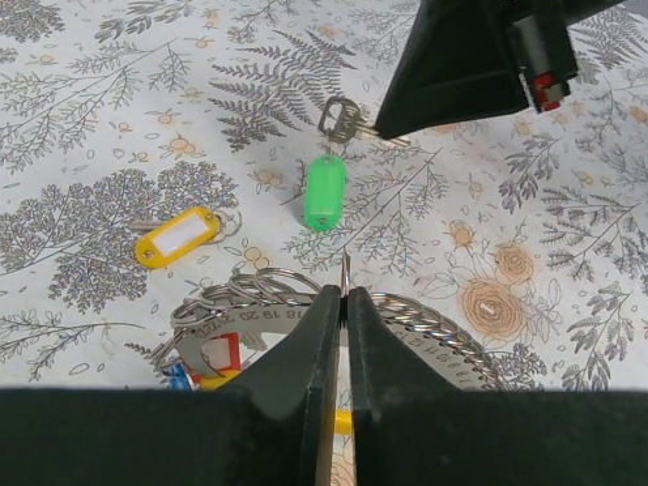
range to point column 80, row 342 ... 25.0 cm
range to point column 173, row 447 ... 3.3 cm
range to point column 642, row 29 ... 54.8 cm
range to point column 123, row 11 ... 39.9 cm
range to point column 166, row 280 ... 27.6 cm
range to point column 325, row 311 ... 12.2 cm
